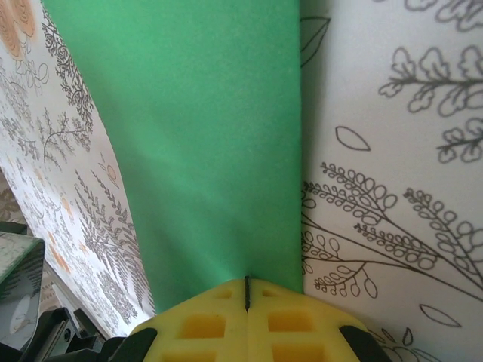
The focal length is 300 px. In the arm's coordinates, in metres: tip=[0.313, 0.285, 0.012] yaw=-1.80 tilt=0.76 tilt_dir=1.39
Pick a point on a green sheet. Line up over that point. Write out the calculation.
Green sheet: pixel (192, 79)
Spot straight below the gripper: (252, 288)
Gap right in the image ≈ -0.014 m
Gap up in the image ≈ 0.064 m
Image right, in the arm's axes = (cos(yaw), sin(yaw)) = (cos(-1.80), sin(-1.80)) = (-0.227, -0.974)
Image up, in the arm's axes = (-sin(yaw), cos(yaw)) = (0.974, -0.227)
Move = gap right × image right + gap up × image up = -0.014 × (-0.227, -0.974) + 0.064 × (0.974, -0.227) = (0.066, -0.001) m
Goal = tip + move = (0.313, 0.285) + (0.066, -0.001) = (0.379, 0.284) m
Length of the move = √(0.066² + (-0.001)²) = 0.066 m
Lined up before the move (within 0.02 m)? 0.066 ≥ 0.02, so no
